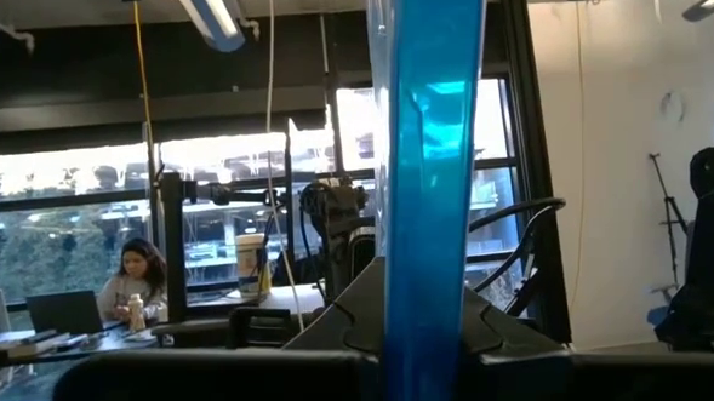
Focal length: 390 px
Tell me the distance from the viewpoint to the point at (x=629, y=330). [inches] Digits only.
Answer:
90.6
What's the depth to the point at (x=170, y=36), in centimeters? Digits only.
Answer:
268.6
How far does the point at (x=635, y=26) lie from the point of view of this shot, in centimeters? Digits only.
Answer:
240.2
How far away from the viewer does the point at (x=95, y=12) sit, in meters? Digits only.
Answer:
2.531
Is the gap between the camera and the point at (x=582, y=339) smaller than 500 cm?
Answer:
yes
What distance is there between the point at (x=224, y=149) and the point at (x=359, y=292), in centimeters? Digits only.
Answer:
269.1
